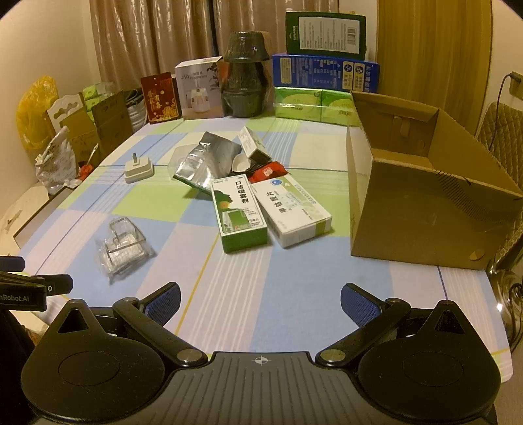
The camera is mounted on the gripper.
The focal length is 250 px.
1. Which is physically smaller: the green medicine box near (242, 225), or the blue carton near (307, 71)?
the green medicine box
2. To be centred horizontally in the shot, must the cardboard box near (433, 198) move to the right or to the left?
left
3. Toward the blue carton near (307, 71): must the cardboard box near (433, 198) shift left or right in the frame?
left
4. If you use the cardboard box near (433, 198) as a reference, is the green medicine box near (242, 225) on the left or the right in the photo?
left
